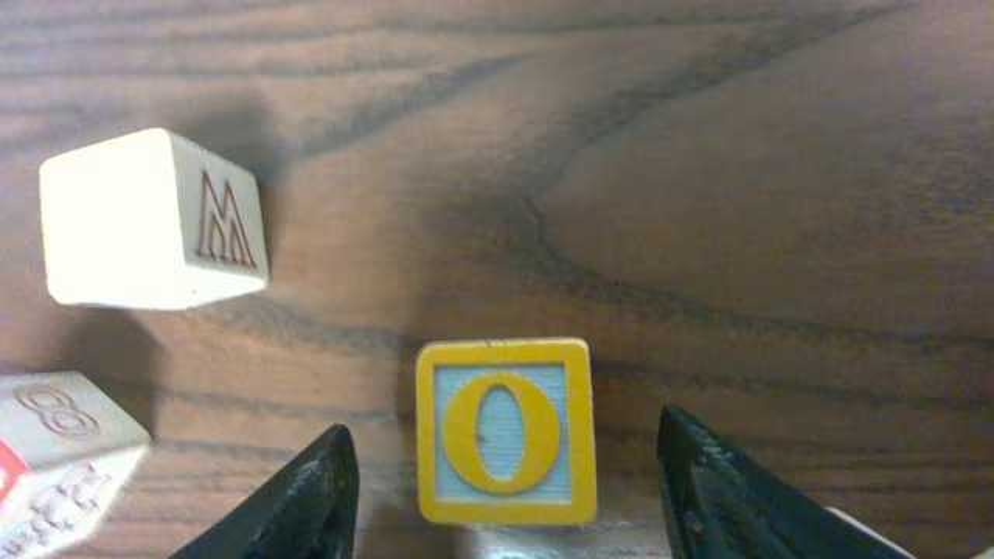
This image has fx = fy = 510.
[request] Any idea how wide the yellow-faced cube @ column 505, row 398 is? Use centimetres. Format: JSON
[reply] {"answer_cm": 2.8}
